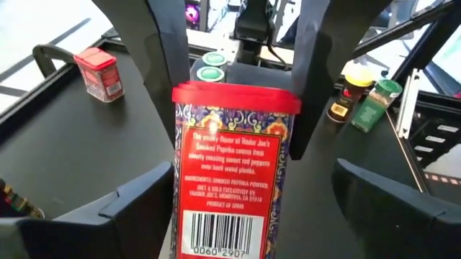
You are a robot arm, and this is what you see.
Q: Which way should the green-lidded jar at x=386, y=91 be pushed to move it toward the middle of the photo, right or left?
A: left
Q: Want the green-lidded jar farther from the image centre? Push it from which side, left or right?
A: left
